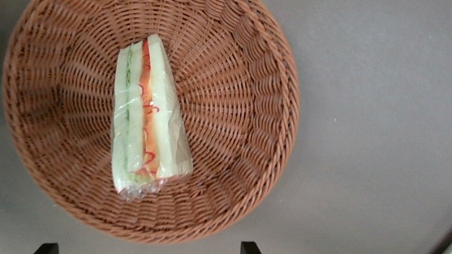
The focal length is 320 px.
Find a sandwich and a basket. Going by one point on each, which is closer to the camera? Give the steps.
Sandwich: at (148, 119), depth ≈ 26.6 cm
Basket: at (240, 46), depth ≈ 32.8 cm
Comparison: 26.6 < 32.8
Answer: sandwich
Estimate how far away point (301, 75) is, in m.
0.335
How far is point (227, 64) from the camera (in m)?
0.333
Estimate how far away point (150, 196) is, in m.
0.371
